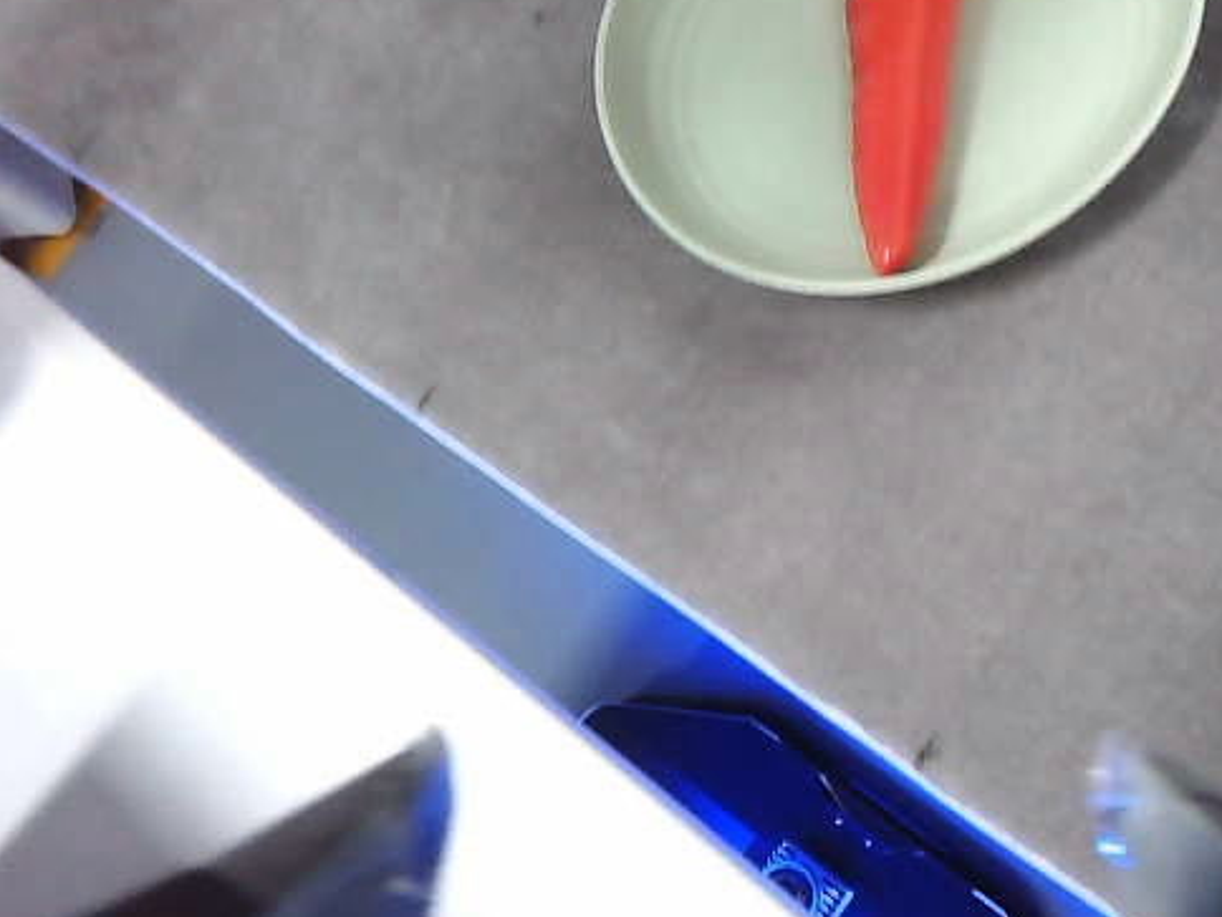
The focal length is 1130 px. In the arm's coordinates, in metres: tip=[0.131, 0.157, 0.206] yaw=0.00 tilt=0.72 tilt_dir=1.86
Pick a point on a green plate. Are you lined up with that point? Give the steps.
Green plate: at (715, 119)
Where the gripper would land if lowered vertically: (944, 854)
Gap right in the image: about -0.072 m
Gap up in the image: about 0.252 m
Image right, in the arm's axes = (cos(yaw), sin(yaw)) = (cos(0.00), sin(0.00)) = (1.000, 0.000)
Image up, in the arm's axes = (-sin(yaw), cos(yaw)) = (0.000, 1.000)
Move = gap right * image right + gap up * image up = -0.072 * (1.000, 0.000) + 0.252 * (0.000, 1.000) = (-0.072, 0.252) m
Goal = tip + move = (0.131, 0.157) + (-0.072, 0.252) = (0.059, 0.409) m
Distance to move = sqrt((-0.072)^2 + 0.252^2) = 0.262 m
Lined up (within 0.02 m)? 0.262 >= 0.02, so no
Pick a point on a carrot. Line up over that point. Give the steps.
Carrot: at (907, 82)
Where the gripper would land if lowered vertically: (944, 854)
Gap right in the image: about -0.002 m
Gap up in the image: about 0.238 m
Image right, in the arm's axes = (cos(yaw), sin(yaw)) = (cos(0.00), sin(0.00)) = (1.000, 0.000)
Image up, in the arm's axes = (-sin(yaw), cos(yaw)) = (0.000, 1.000)
Move = gap right * image right + gap up * image up = -0.002 * (1.000, 0.000) + 0.238 * (0.000, 1.000) = (-0.002, 0.238) m
Goal = tip + move = (0.131, 0.157) + (-0.002, 0.238) = (0.129, 0.395) m
Distance to move = sqrt((-0.002)^2 + 0.238^2) = 0.238 m
Lined up to begin with (within 0.02 m)? 0.238 >= 0.02, so no
